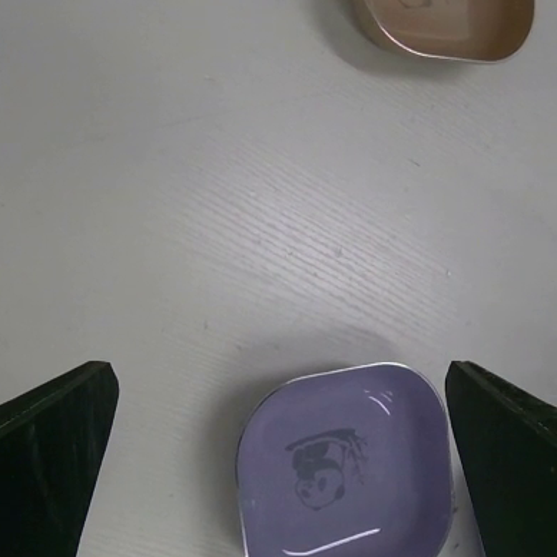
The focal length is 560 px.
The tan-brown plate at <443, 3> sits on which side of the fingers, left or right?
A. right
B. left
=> A
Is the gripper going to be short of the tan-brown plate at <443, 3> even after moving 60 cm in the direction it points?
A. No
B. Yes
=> A
